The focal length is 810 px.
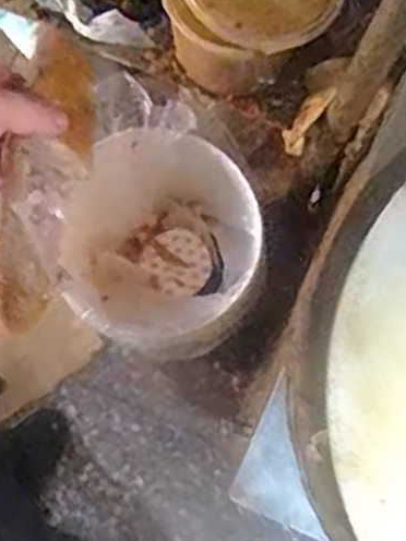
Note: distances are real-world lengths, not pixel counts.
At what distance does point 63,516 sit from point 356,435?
0.931 m

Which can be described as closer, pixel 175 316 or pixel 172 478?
pixel 175 316

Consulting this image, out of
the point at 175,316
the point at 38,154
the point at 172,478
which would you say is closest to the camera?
the point at 38,154

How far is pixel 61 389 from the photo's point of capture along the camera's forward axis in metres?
1.359

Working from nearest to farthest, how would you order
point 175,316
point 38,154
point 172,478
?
point 38,154
point 175,316
point 172,478

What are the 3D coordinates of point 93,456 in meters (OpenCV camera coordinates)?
(-0.184, 0.313, 1.366)

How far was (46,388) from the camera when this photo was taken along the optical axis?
1341mm

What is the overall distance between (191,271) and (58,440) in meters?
0.365

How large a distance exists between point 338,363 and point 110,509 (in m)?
0.920

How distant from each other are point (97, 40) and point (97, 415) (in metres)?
0.673

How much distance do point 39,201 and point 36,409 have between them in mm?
863

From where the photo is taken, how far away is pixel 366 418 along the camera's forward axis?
0.552 metres

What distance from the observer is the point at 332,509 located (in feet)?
1.846

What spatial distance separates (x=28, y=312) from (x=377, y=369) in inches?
9.49

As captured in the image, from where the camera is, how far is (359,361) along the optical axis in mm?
557

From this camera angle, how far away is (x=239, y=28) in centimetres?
80.1

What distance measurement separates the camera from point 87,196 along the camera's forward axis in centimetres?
115.9

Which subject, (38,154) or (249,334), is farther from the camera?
(249,334)

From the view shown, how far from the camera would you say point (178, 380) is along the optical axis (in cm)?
139.3

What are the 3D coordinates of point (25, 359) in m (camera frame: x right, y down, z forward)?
(-0.283, 0.142, 1.296)

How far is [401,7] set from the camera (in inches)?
24.97

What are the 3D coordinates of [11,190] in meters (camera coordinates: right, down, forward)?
(-0.128, -0.054, 0.543)
